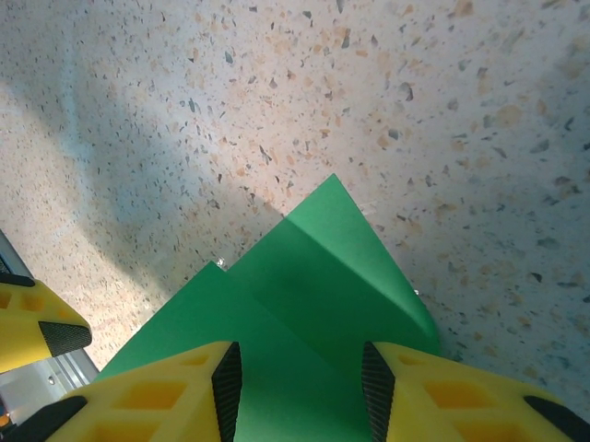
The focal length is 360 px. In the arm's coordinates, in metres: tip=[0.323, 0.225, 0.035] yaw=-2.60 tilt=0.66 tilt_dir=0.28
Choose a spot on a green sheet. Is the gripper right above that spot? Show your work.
Green sheet: at (318, 289)
Going straight down, the gripper lands at: (349, 316)
Offset right in the image ≈ -0.012 m
Offset up in the image ≈ 0.006 m
Image right, in the arm's axes = (cos(yaw), sin(yaw)) = (cos(-2.60), sin(-2.60)) = (-0.857, -0.516)
Image up, in the arm's axes = (-sin(yaw), cos(yaw)) = (0.516, -0.857)
Move = offset right × image right + offset up × image up = -0.012 × (-0.857, -0.516) + 0.006 × (0.516, -0.857) = (0.013, 0.001) m
Goal = tip + move = (0.323, 0.225) + (0.013, 0.001) = (0.336, 0.226) m
Distance to move = √(0.013² + 0.001²) = 0.013 m
Lined up (within 0.02 m)? 0.013 < 0.02, so yes
